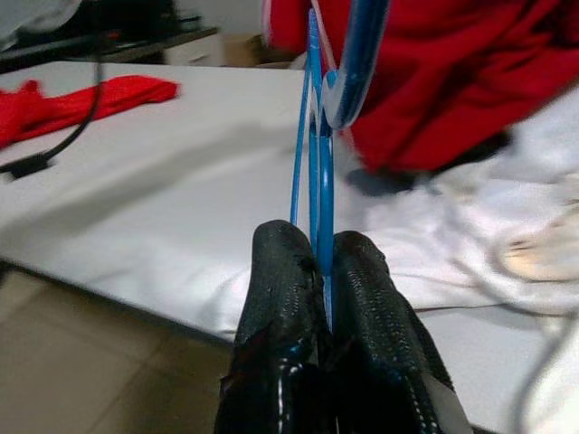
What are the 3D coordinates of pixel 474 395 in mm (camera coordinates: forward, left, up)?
(183, -92, -91)

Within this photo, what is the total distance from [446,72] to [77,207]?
0.342m

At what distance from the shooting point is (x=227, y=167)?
1.360 feet

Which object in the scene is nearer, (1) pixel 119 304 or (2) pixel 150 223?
(1) pixel 119 304

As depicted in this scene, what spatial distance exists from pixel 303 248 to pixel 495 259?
0.659ft

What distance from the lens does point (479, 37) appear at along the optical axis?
0.230m

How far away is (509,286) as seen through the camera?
0.222m

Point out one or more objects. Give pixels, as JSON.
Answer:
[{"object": "blue wire", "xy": [314, 162]}]

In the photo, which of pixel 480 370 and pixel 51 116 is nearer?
pixel 480 370

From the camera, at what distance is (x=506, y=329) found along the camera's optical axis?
214 millimetres

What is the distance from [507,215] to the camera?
0.258m

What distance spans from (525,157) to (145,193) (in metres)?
0.336

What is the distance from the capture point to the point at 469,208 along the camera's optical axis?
26.6cm

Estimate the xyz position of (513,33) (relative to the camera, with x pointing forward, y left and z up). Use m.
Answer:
(0.227, -0.138, 0.113)

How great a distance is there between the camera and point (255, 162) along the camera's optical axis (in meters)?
0.423

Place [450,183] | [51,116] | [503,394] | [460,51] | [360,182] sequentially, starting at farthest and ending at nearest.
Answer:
[51,116], [360,182], [450,183], [460,51], [503,394]

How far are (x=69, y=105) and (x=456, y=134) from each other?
2.174ft

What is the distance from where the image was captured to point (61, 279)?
27.1 centimetres
